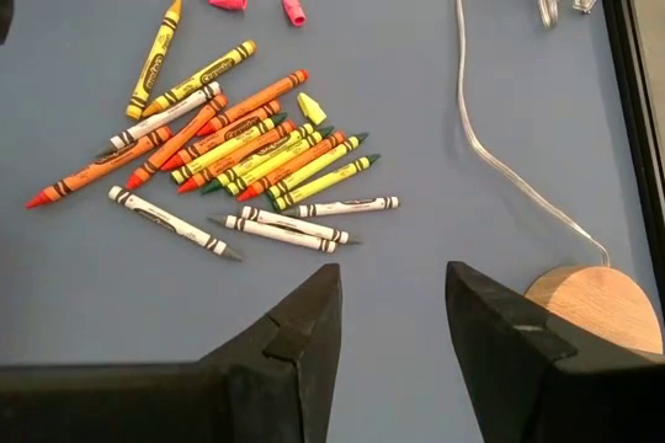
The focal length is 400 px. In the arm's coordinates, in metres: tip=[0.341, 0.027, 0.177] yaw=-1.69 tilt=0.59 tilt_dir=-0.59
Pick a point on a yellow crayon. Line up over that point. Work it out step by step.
Yellow crayon: at (241, 51)
Going straight down, the gripper lands at: (295, 285)
Error right in the picture ≈ -0.045 m
Error up in the picture ≈ 0.164 m
Picture right, in the arm's axes = (cos(yaw), sin(yaw)) = (cos(-1.69), sin(-1.69)) = (-0.119, -0.993)
Picture up, in the arm's axes = (-sin(yaw), cos(yaw)) = (0.993, -0.119)
Move = error right × picture right + error up × picture up = -0.045 × (-0.119, -0.993) + 0.164 × (0.993, -0.119) = (0.168, 0.025) m
Target = tip + move = (0.341, 0.027) + (0.168, 0.025) = (0.509, 0.052) m
Length of the move = √(0.168² + 0.025²) = 0.170 m
Lined up to begin with (within 0.02 m)? 0.170 ≥ 0.02, so no
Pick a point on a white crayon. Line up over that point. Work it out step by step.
White crayon: at (122, 196)
Going straight down, the gripper lands at: (295, 285)
Error right in the picture ≈ -0.111 m
Error up in the picture ≈ 0.053 m
Picture right, in the arm's axes = (cos(yaw), sin(yaw)) = (cos(-1.69), sin(-1.69)) = (-0.119, -0.993)
Picture up, in the arm's axes = (-sin(yaw), cos(yaw)) = (0.993, -0.119)
Move = error right × picture right + error up × picture up = -0.111 × (-0.119, -0.993) + 0.053 × (0.993, -0.119) = (0.066, 0.104) m
Target = tip + move = (0.341, 0.027) + (0.066, 0.104) = (0.407, 0.131) m
Length of the move = √(0.066² + 0.104²) = 0.123 m
Lined up to begin with (within 0.02 m)? 0.123 ≥ 0.02, so no
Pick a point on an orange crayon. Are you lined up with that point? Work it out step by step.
Orange crayon: at (141, 176)
Going straight down, the gripper lands at: (295, 285)
Error right in the picture ≈ -0.102 m
Error up in the picture ≈ 0.067 m
Picture right, in the arm's axes = (cos(yaw), sin(yaw)) = (cos(-1.69), sin(-1.69)) = (-0.119, -0.993)
Picture up, in the arm's axes = (-sin(yaw), cos(yaw)) = (0.993, -0.119)
Move = error right × picture right + error up × picture up = -0.102 × (-0.119, -0.993) + 0.067 × (0.993, -0.119) = (0.079, 0.093) m
Target = tip + move = (0.341, 0.027) + (0.079, 0.093) = (0.420, 0.120) m
Length of the move = √(0.079² + 0.093²) = 0.122 m
Lined up (within 0.02 m)? 0.122 ≥ 0.02, so no
